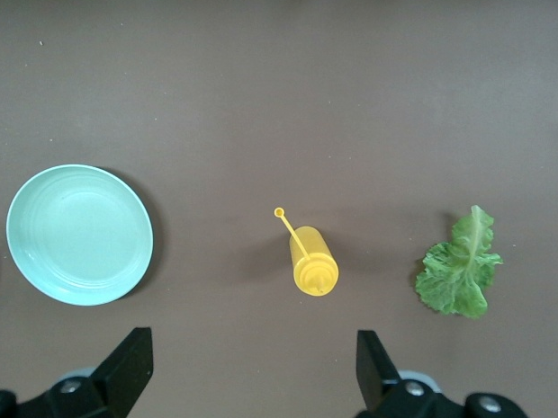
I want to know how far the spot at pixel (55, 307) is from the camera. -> 51.7 centimetres.
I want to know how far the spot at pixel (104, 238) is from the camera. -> 49.7 centimetres.
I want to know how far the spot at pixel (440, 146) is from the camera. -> 48.4 centimetres.
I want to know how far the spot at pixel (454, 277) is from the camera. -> 49.2 centimetres.
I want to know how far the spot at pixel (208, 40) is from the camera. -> 46.1 centimetres.
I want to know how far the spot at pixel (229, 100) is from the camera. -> 47.3 centimetres.
